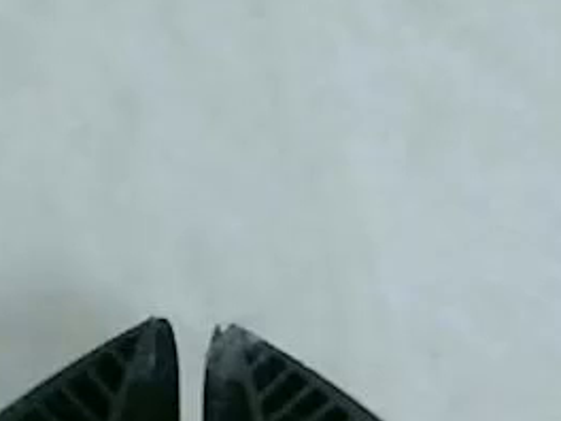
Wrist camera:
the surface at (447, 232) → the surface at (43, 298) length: 7.6 cm
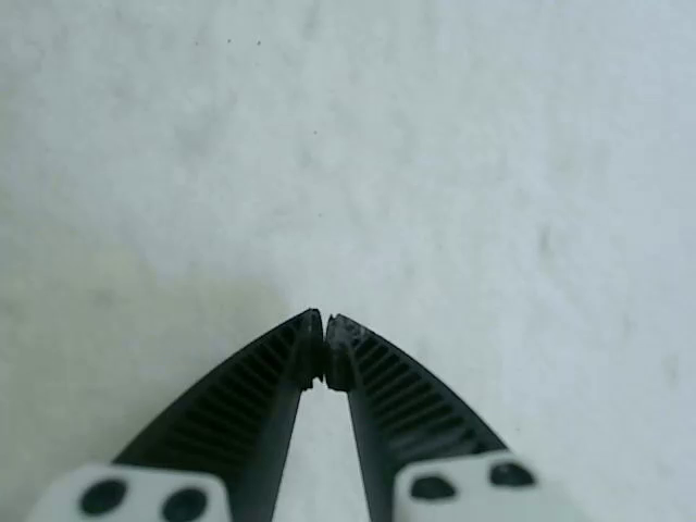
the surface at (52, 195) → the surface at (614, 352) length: 21.8 cm
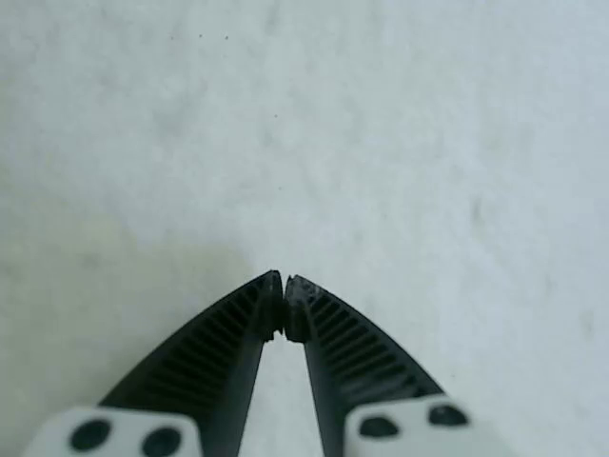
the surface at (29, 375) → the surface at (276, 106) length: 13.5 cm
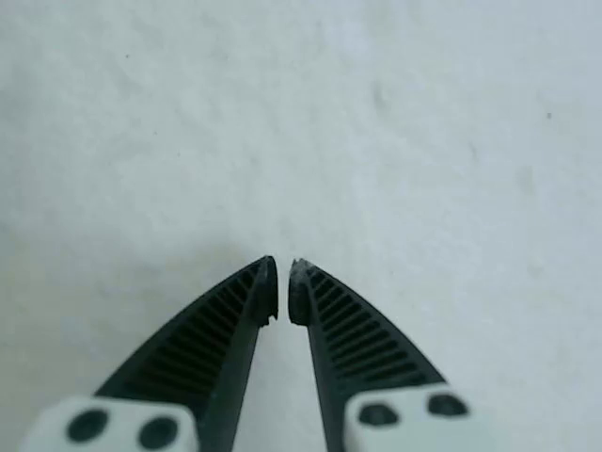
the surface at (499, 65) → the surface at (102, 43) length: 17.7 cm
